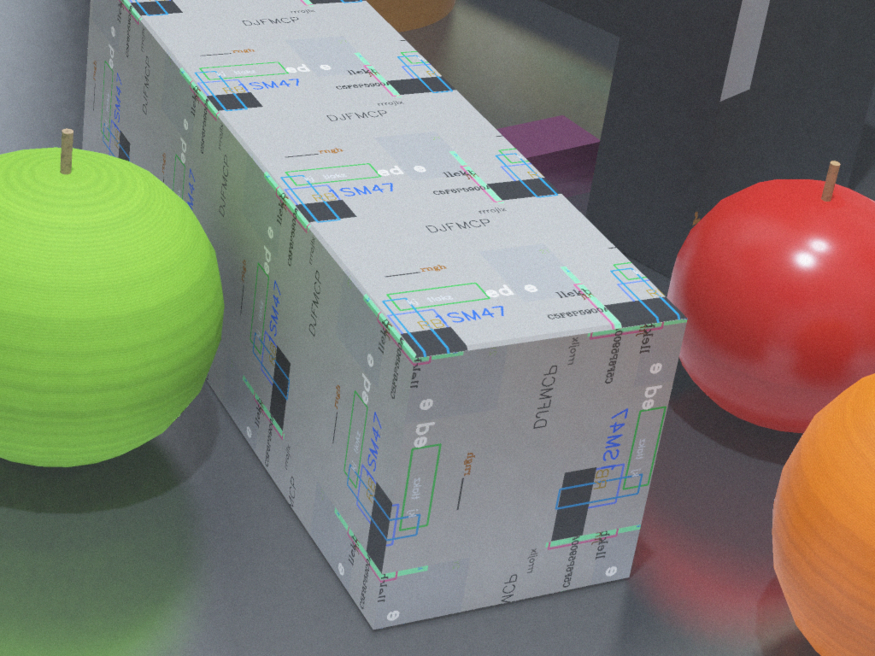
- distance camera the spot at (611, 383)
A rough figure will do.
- Maybe 47cm.
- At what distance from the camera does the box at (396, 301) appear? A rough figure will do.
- Depth: 45cm.
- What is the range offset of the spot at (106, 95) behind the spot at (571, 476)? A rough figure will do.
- It's 12cm farther away.
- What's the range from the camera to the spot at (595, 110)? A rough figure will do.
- The camera is 72cm from the spot at (595, 110).
